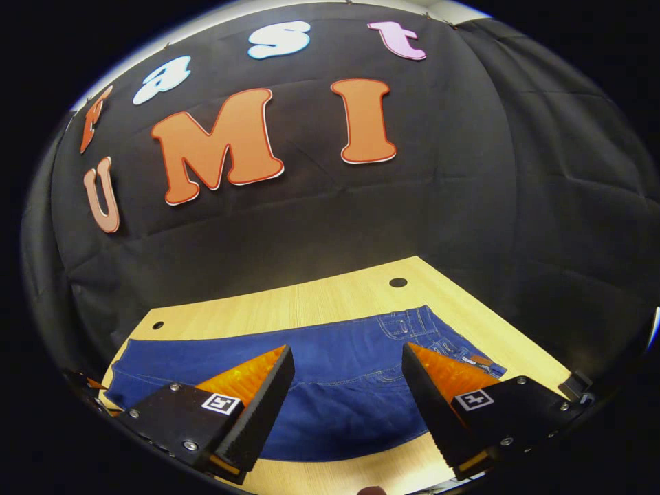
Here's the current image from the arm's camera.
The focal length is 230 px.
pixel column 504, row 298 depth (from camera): 0.541 m
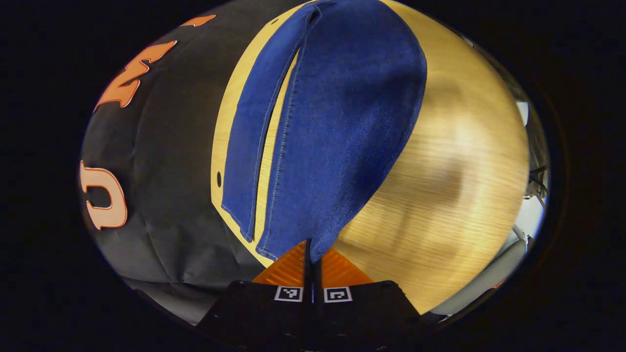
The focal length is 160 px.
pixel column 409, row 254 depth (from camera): 0.094 m
